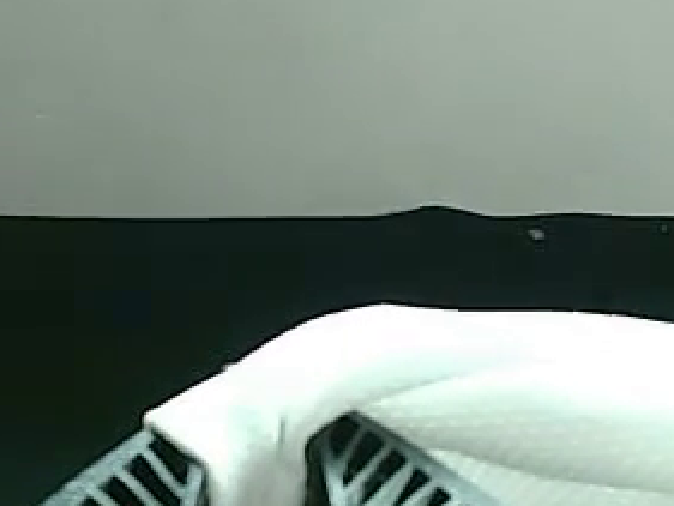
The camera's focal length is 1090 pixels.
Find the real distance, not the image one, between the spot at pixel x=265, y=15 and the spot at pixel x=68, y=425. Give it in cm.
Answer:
roughly 25.7 centimeters
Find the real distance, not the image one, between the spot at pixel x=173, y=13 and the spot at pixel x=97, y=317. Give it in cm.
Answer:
roughly 19.1 centimeters
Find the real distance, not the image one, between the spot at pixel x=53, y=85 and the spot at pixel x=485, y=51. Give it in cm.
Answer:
roughly 27.6 centimeters
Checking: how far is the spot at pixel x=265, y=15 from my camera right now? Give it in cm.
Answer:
Approximately 63.3 centimeters.
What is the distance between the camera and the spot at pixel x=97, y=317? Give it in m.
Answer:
Estimated at 0.675 meters.
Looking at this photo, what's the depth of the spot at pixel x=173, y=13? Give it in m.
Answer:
Close to 0.647 meters.
